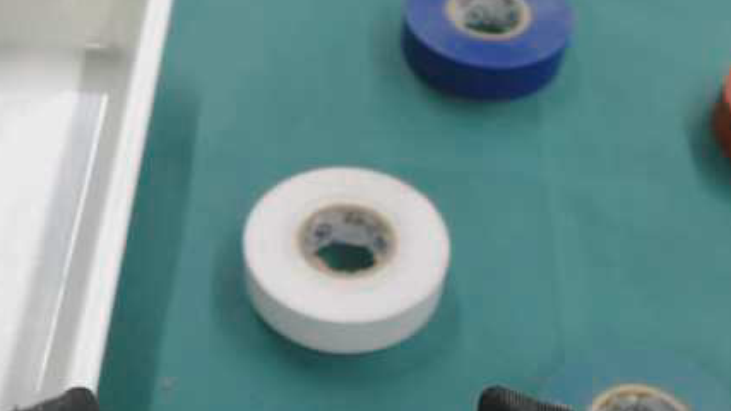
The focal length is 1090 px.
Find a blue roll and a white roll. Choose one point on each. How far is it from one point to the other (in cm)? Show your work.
Blue roll: at (487, 26), depth ≈ 49.0 cm
White roll: at (346, 244), depth ≈ 41.9 cm
Difference in the image plane ≈ 12.6 cm
Depth difference = 49.0 - 41.9 = 7.1 cm
Total distance = √(difference in the image plane² + depth difference²) = √(12.6² + 7.1²) = 14.5 cm
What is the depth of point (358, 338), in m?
0.387
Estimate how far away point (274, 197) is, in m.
0.416
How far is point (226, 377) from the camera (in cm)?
38.9
